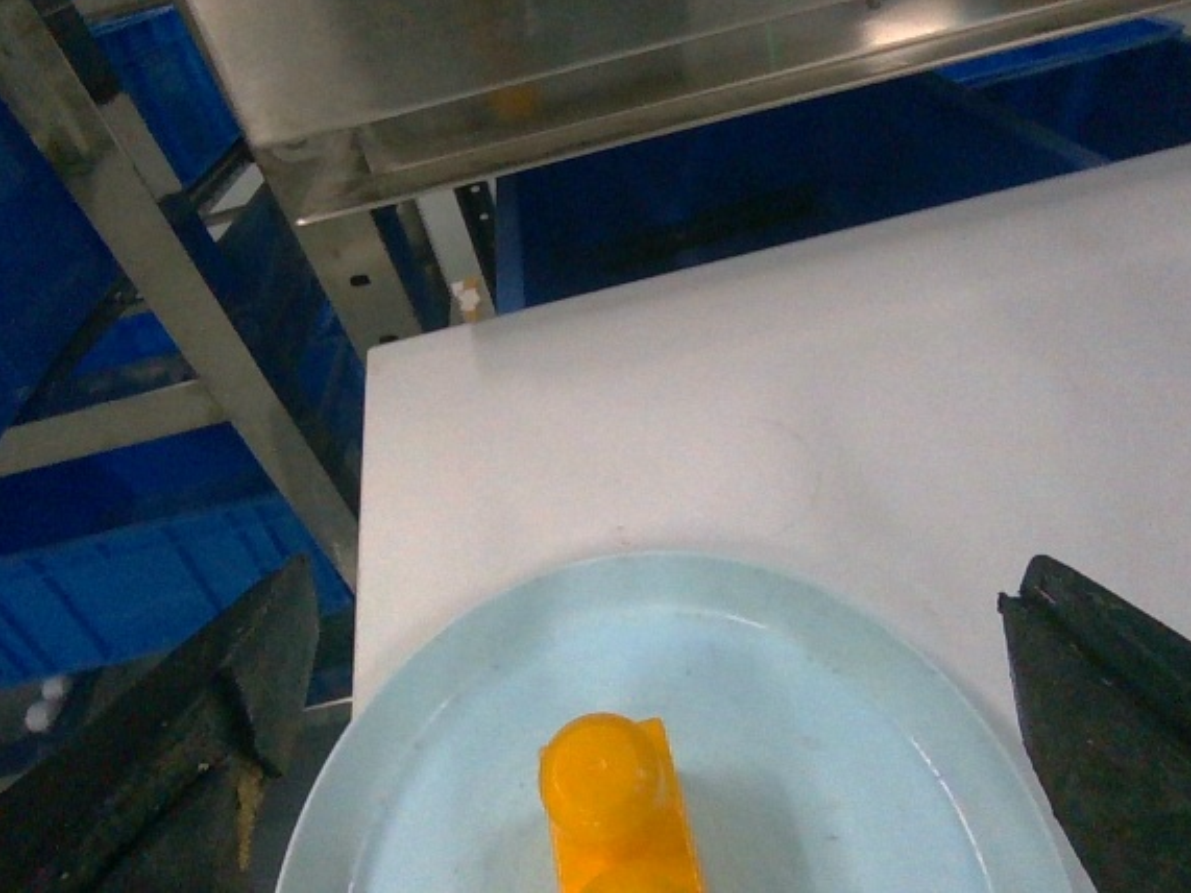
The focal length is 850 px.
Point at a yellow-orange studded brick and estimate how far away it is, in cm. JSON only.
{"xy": [616, 808], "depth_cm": 16.7}
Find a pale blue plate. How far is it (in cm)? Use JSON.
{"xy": [837, 727], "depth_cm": 22.5}
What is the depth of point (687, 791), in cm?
22.2
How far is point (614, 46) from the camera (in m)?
0.283
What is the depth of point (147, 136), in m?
0.421
